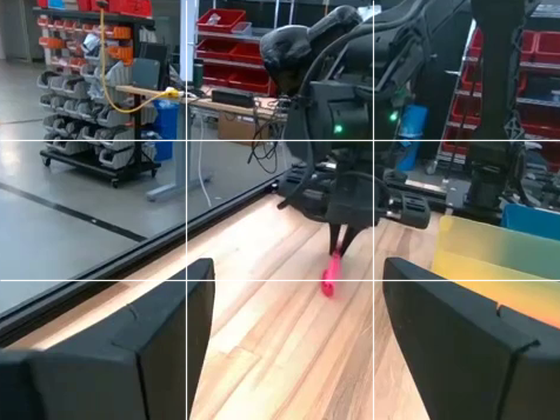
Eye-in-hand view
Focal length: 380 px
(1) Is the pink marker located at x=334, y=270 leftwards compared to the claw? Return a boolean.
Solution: False
